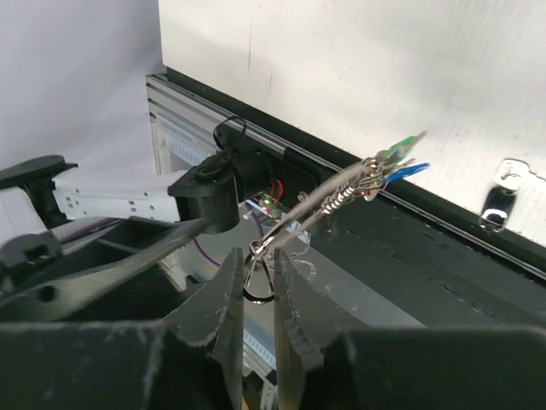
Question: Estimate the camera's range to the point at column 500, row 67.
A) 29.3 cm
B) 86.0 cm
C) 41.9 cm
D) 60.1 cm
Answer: A)

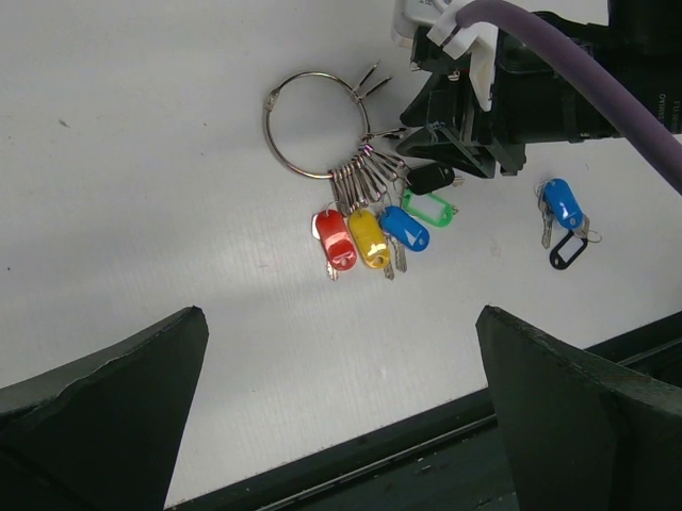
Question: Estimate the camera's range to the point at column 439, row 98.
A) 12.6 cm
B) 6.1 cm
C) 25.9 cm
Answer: C)

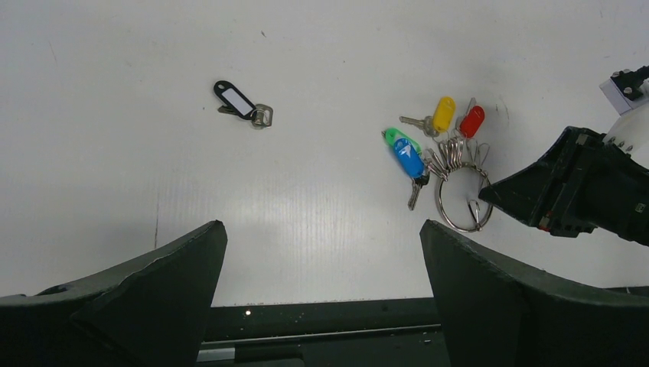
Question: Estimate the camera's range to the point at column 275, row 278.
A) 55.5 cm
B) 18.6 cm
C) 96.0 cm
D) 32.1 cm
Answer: D)

